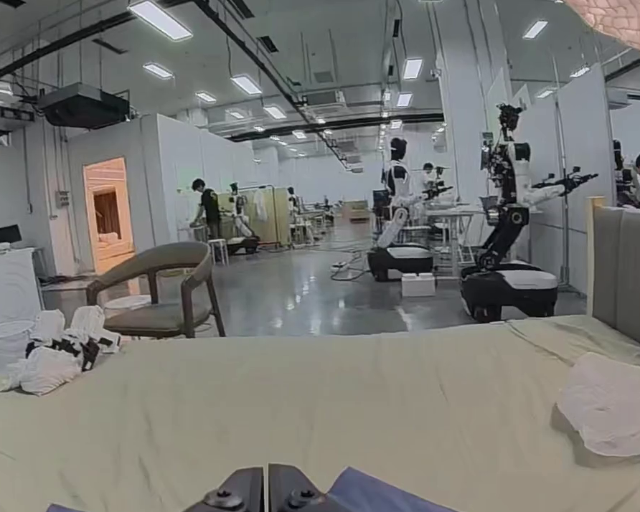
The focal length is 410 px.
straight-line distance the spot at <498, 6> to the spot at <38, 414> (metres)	8.57
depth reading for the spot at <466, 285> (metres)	2.84
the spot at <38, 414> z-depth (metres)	0.77
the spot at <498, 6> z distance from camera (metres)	6.36
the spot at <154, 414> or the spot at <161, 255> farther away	spot at <161, 255>
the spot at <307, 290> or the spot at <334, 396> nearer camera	spot at <334, 396>
